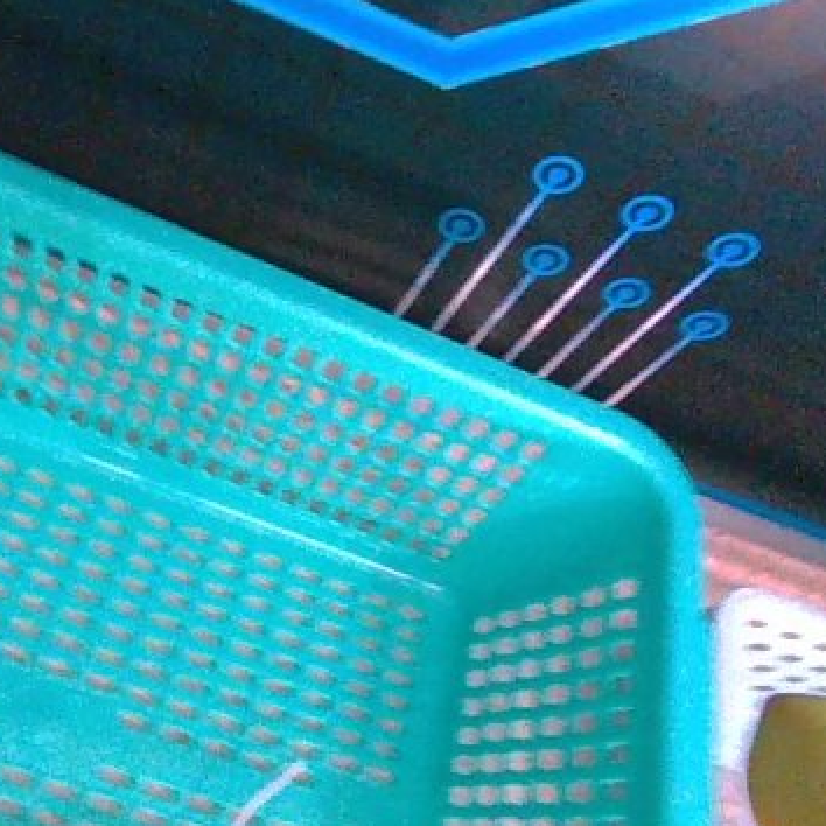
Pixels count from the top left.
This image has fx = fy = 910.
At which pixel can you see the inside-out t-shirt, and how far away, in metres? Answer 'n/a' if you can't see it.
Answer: n/a
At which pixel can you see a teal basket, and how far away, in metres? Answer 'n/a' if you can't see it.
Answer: (257, 295), 0.281 m
